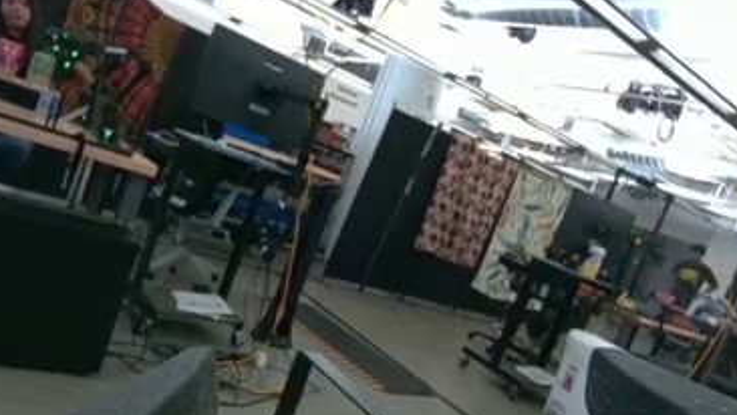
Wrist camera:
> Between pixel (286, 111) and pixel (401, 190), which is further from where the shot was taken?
Pixel (401, 190)
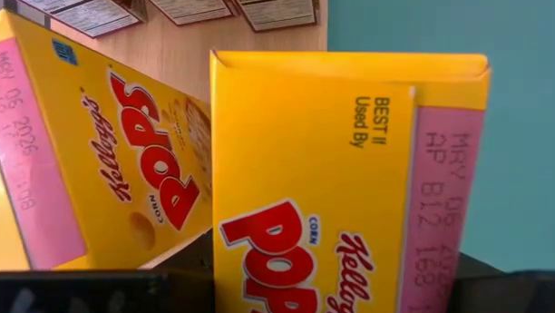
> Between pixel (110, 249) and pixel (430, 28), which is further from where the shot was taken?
Pixel (430, 28)
